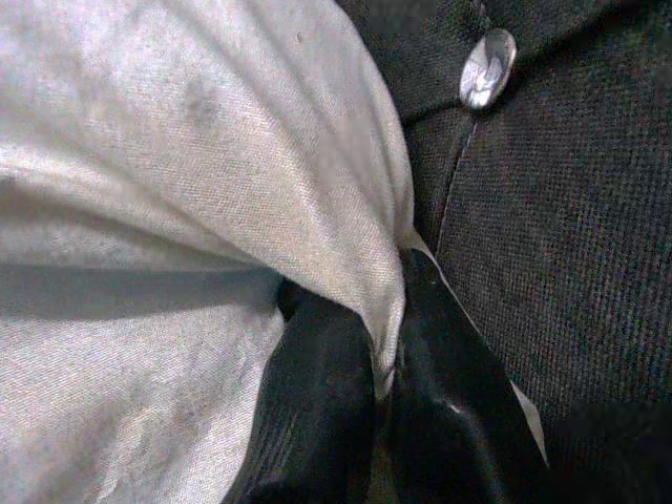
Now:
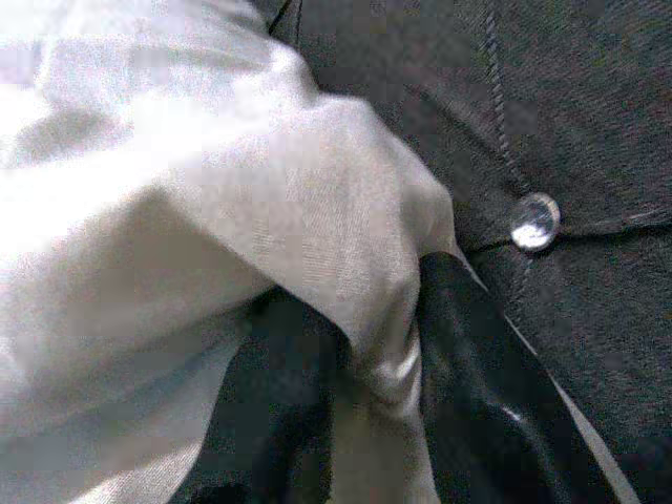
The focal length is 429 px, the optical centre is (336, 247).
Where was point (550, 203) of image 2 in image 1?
[507, 40]
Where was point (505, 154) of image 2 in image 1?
out of view
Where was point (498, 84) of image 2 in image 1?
out of view
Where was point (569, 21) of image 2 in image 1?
out of view
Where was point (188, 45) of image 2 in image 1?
out of view
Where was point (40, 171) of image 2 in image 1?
out of view
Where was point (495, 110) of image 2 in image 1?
out of view
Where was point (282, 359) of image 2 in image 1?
moved
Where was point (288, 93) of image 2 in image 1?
out of view
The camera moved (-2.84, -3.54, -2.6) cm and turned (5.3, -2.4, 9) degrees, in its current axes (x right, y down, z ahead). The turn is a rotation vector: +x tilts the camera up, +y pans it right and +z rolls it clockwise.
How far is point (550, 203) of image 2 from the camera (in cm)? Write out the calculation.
Match in image 1: (507, 40)
Lens distortion: small
Without the rotation = (507, 40) rotated by (-5.3, 2.4, -9) degrees = (490, 60)
Shift in y = 60 − 203 = -143 px
Pixels from centre = 60 − 247 = -187 px
Depth = (focal length × move down − pixels from centre × move ahead) / shift = (429 × (-3.54) − (-187) × (-2.6)) / (-143) = (-1518.66 − 486.2) / (-143) = -2004.86 / (-143) = 14.0 cm
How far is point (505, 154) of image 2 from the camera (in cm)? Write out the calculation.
Match in image 1: out of view, so can't triangulate
Estimated depth ≈ 15.2 cm
